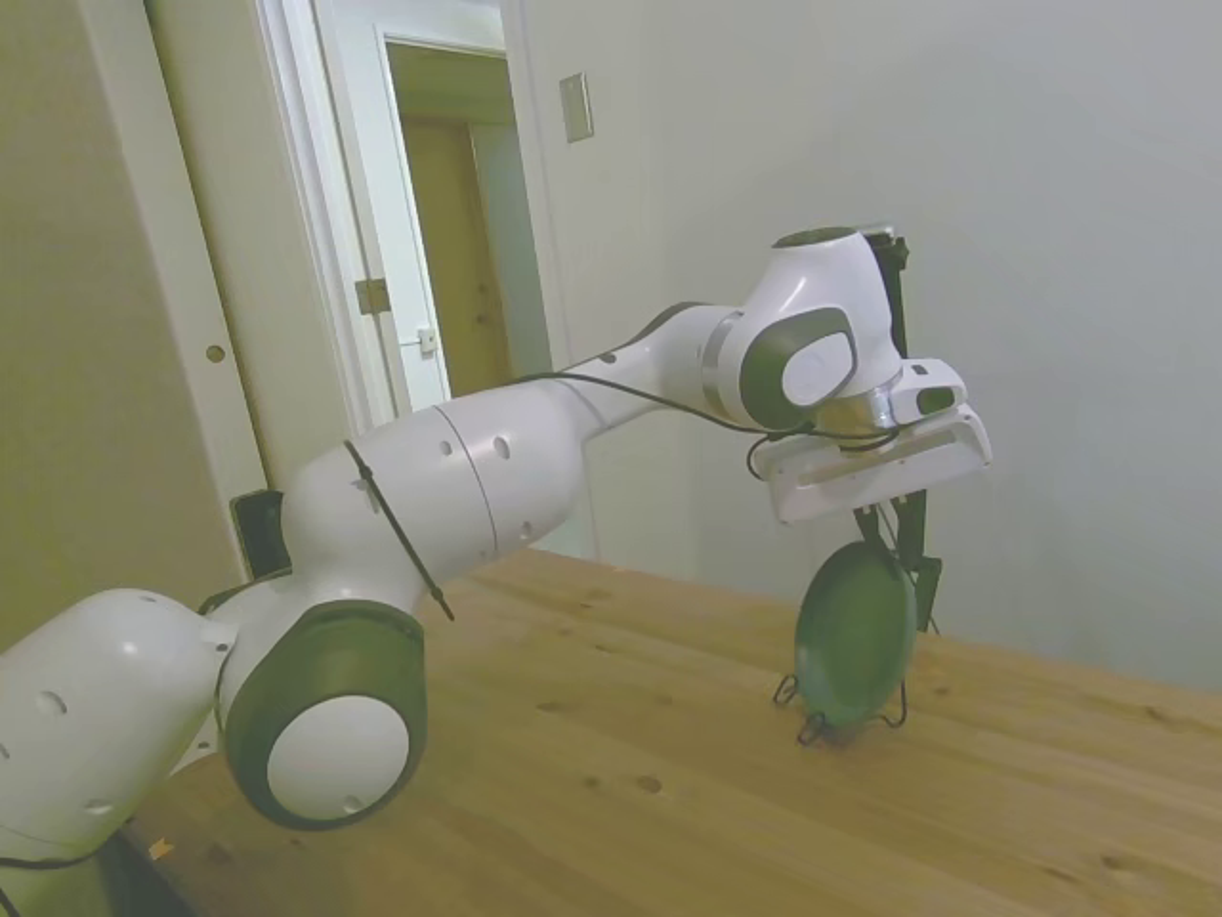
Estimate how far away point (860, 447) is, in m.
0.651
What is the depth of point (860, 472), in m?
0.675
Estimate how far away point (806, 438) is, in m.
0.678
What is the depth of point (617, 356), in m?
0.627
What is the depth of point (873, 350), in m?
0.602
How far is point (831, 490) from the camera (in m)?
0.685
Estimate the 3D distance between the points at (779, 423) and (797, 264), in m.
0.122
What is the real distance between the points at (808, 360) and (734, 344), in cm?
5.5
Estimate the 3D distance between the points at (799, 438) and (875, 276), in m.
0.159
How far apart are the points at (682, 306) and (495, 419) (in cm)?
26.3
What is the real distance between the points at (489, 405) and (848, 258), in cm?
30.0
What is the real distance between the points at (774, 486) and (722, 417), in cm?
12.3
